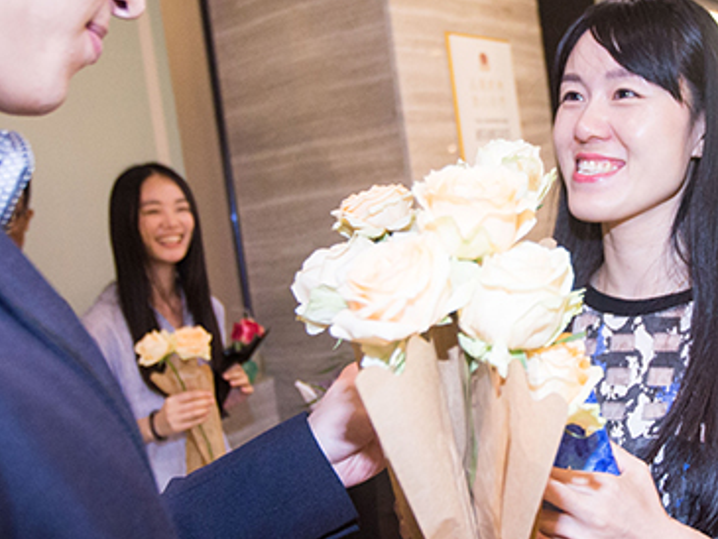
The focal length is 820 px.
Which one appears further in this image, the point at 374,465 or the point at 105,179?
the point at 105,179

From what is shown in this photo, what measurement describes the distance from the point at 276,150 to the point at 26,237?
106 centimetres

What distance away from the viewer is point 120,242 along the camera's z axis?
3.25m

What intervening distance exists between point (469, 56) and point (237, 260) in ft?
4.83

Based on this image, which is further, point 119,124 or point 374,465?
point 119,124

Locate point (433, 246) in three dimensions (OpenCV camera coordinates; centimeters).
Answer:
(8, -2, 79)

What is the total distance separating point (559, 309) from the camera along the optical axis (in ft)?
2.45

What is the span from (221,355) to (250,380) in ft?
1.64

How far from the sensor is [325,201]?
12.1ft

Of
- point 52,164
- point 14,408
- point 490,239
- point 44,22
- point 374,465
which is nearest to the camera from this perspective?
point 14,408

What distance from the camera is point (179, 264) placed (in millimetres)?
3367

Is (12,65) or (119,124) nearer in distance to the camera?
(12,65)

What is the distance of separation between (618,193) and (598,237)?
21 centimetres

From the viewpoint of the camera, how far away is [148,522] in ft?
2.01

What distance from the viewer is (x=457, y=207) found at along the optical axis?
83 cm

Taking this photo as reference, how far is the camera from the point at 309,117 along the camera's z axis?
3703 mm

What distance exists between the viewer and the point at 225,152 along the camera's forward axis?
413cm

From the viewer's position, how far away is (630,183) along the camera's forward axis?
1394 millimetres

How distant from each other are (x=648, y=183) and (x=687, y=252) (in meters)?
0.16

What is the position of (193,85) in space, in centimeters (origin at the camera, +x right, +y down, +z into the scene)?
(-74, -88, 418)

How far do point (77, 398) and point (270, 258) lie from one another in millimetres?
3348

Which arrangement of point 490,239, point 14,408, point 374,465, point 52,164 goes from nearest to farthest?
point 14,408 → point 490,239 → point 374,465 → point 52,164

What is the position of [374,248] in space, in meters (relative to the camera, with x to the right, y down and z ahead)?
(0.02, -0.02, 0.82)
